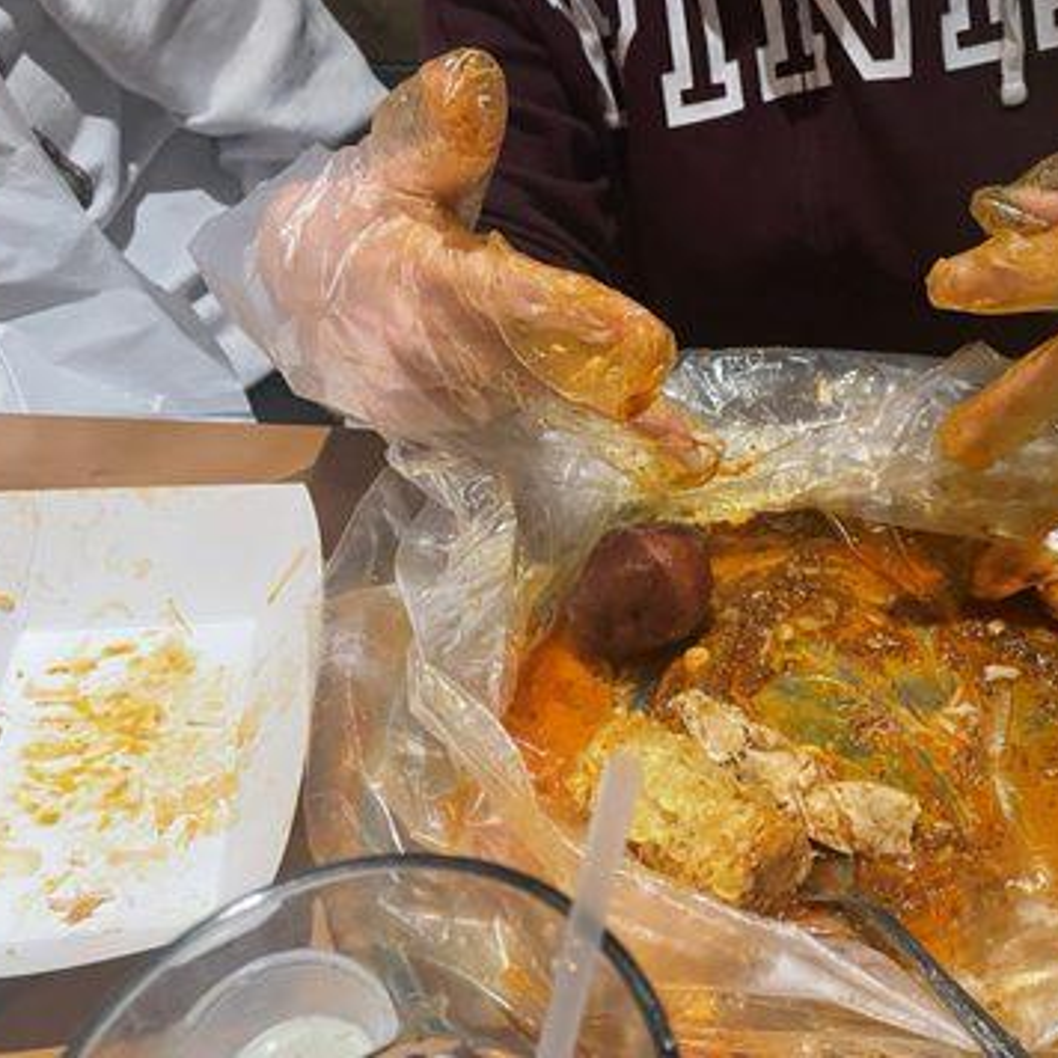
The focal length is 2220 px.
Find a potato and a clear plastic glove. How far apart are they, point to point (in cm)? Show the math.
Potato: at (640, 592), depth ≈ 72.6 cm
Clear plastic glove: at (435, 283), depth ≈ 72.2 cm
Offset in the image plane ≈ 12.1 cm
Depth offset = 72.6 − 72.2 = 0.4 cm
Distance = √(offset in the image plane² + depth offset²) = √(12.1² + 0.4²) = 12.1 cm
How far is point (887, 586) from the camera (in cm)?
77.1
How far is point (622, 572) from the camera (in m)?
0.725
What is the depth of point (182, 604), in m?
0.784
